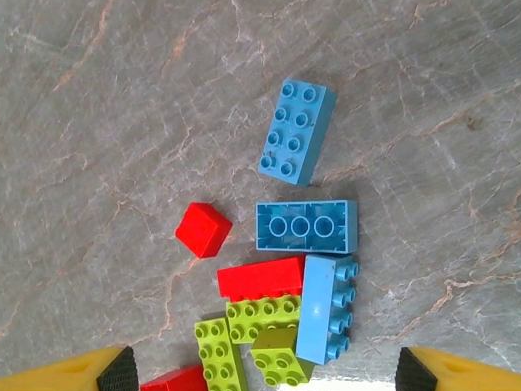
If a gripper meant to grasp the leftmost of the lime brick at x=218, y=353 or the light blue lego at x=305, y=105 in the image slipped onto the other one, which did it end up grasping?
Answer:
the light blue lego
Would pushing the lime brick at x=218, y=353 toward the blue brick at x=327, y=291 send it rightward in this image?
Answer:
yes
